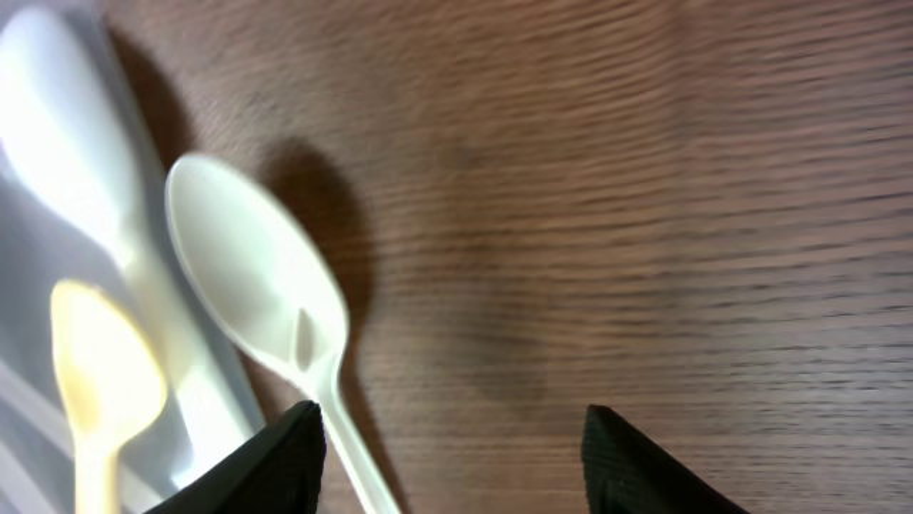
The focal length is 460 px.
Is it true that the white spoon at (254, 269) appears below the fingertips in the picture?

no

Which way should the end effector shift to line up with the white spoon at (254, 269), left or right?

left

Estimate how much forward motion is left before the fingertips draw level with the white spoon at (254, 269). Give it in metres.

0.03 m

